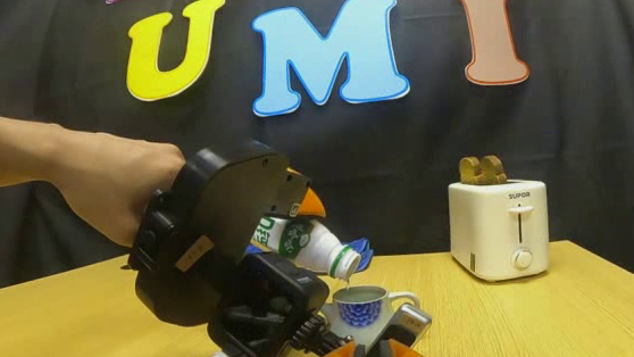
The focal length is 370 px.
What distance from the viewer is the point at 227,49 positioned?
0.82 meters

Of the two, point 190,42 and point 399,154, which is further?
point 190,42

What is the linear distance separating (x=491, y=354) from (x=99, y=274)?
2.700 feet

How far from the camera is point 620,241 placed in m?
0.56

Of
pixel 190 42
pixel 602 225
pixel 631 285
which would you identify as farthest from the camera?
pixel 190 42

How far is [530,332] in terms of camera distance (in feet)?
0.99

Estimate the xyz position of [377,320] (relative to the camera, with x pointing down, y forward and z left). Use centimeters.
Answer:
(16.2, 33.4, -5.8)

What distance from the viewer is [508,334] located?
309mm

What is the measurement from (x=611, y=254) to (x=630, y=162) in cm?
23.5

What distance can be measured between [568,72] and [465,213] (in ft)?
1.55

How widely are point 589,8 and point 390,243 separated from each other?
83.1 cm

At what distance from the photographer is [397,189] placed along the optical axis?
29.84 inches

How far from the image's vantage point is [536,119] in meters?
0.68

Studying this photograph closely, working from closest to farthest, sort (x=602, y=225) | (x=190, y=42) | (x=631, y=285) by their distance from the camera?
(x=631, y=285) < (x=602, y=225) < (x=190, y=42)

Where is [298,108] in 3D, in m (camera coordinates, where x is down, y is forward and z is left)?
(-0.175, 0.786, 0.044)

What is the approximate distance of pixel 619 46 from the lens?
0.57 m

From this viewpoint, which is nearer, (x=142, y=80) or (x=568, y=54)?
(x=568, y=54)

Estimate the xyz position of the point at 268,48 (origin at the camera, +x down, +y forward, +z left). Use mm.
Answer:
(-348, 802, 121)

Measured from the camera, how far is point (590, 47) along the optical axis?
608 mm

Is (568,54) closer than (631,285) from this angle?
No

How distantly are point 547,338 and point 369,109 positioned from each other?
1.988 ft

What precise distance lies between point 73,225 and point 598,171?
1301 mm

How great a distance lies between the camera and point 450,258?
66.8cm
